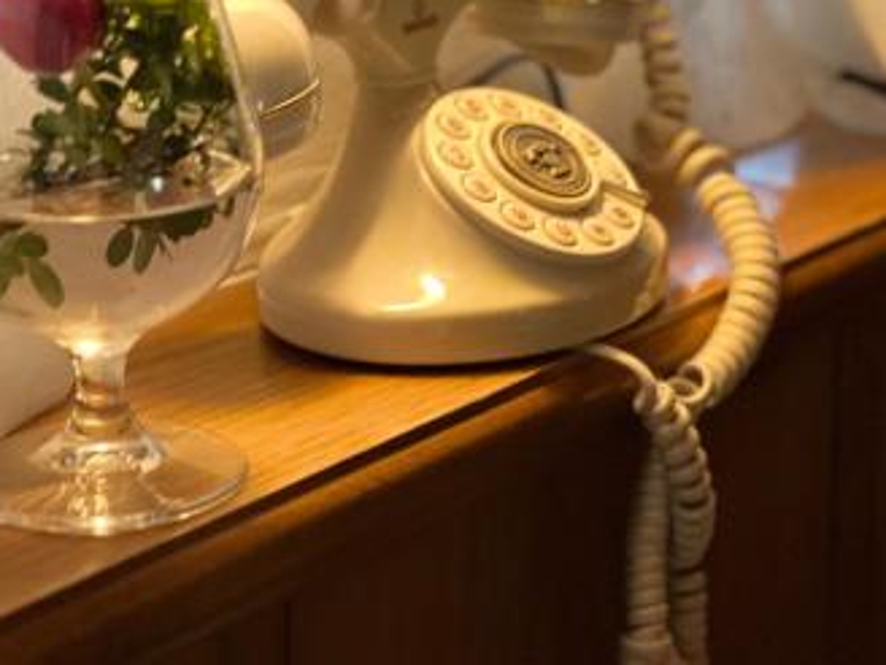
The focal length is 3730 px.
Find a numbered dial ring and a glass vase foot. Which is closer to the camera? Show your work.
Numbered dial ring: at (530, 174), depth ~ 136.7 cm
Glass vase foot: at (112, 479), depth ~ 120.0 cm
Depths: 120.0 < 136.7
Closer: glass vase foot
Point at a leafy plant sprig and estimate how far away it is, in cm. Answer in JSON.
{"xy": [141, 31], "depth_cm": 112.9}
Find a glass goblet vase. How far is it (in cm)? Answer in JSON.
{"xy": [109, 233], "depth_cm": 113.0}
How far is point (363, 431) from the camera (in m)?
1.262
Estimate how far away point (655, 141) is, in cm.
150.2
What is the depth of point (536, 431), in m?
1.296
